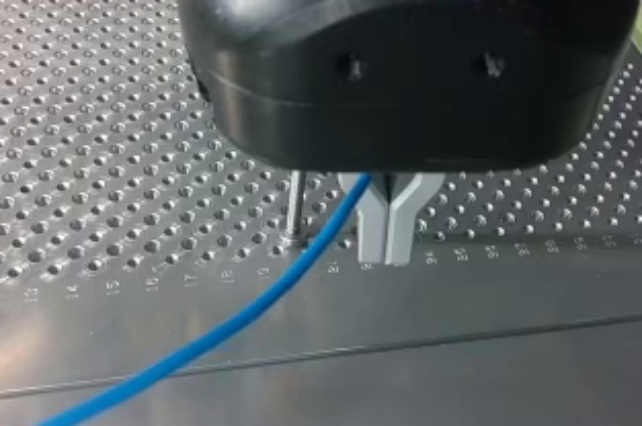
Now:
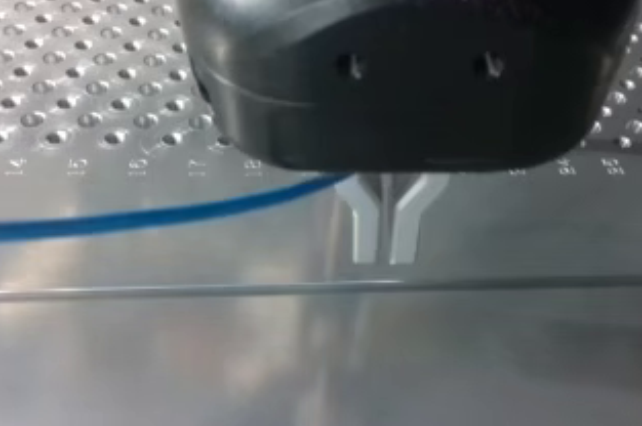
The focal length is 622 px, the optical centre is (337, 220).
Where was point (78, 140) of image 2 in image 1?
[110, 266]
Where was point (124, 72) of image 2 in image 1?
[131, 206]
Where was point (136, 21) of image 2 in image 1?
[132, 158]
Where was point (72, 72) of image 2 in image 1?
[95, 209]
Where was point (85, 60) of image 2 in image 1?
[102, 198]
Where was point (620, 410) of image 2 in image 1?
[449, 423]
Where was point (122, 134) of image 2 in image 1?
[137, 258]
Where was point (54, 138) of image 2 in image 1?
[93, 266]
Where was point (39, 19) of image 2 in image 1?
[62, 163]
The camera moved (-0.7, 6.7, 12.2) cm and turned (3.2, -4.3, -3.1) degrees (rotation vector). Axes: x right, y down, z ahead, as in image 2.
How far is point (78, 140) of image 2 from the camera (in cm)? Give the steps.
Same point in image 1: (110, 266)
Lens distortion: small
With the camera's turn undone = (110, 266) rotated by (-3.2, 4.3, 3.1) degrees = (158, 289)
Shift in y = 289 - 140 = 149 px
Pixels from centre = 289 - 220 = 69 px
Depth = (focal length * move down - pixels from centre * move ahead) / shift = (622 * 6.7 - 69 * 12.2) / 149 = (4167.4 - 841.8) / 149 = 3325.6 / 149 = 22.3 cm
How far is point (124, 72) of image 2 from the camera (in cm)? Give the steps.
Same point in image 1: (131, 206)
Lens distortion: small
With the camera's turn undone = (131, 206) rotated by (-3.2, 4.3, 3.1) degrees = (182, 231)
Shift in y = 231 - 72 = 159 px
Pixels from centre = 231 - 220 = 11 px
Depth = (focal length * move down - pixels from centre * move ahead) / shift = (622 * 6.7 - 11 * 12.2) / 159 = (4167.4 - 134.2) / 159 = 4033.2 / 159 = 25.4 cm
